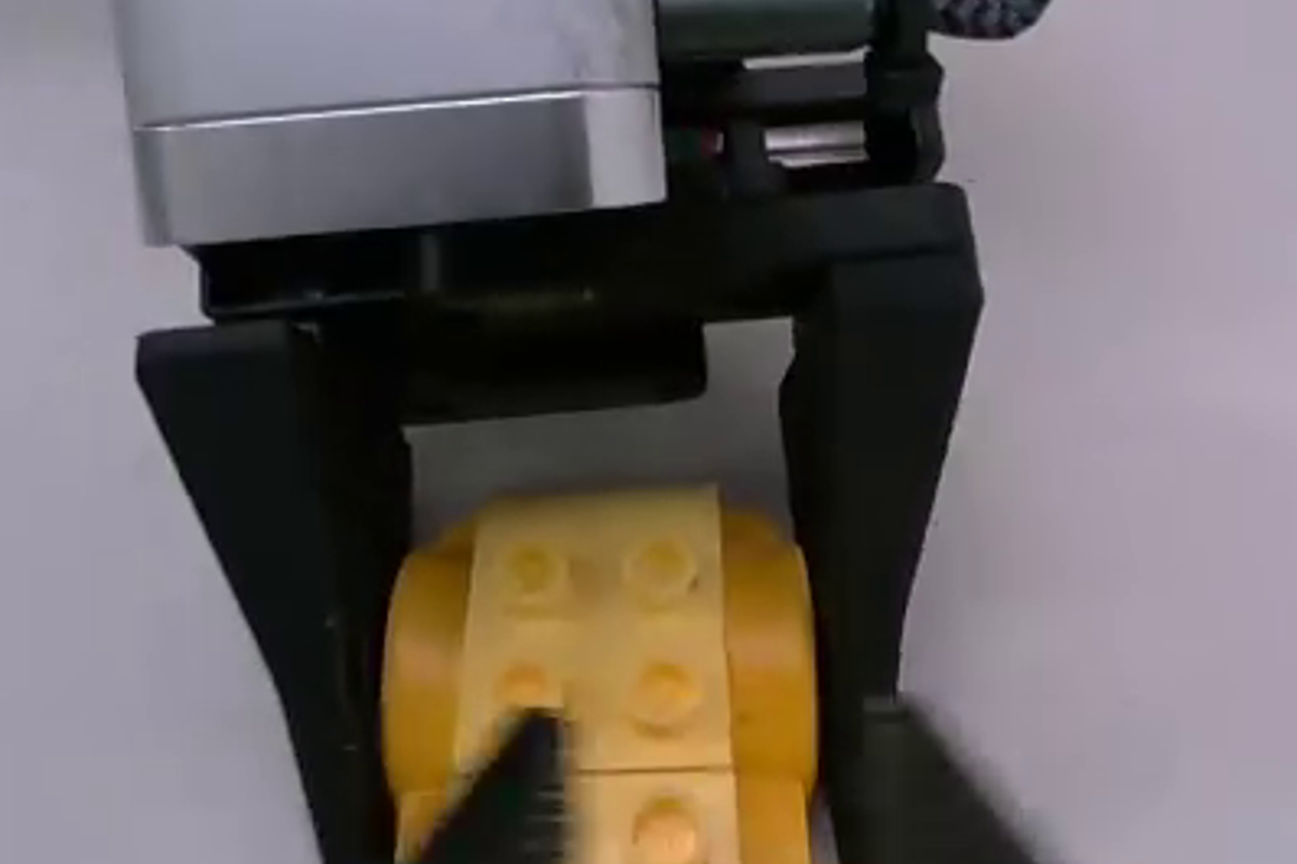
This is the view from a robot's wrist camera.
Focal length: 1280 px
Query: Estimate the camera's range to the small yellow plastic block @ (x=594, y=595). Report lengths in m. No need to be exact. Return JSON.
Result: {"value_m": 0.16}
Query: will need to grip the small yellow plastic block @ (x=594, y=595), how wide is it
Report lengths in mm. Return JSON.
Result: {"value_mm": 31}
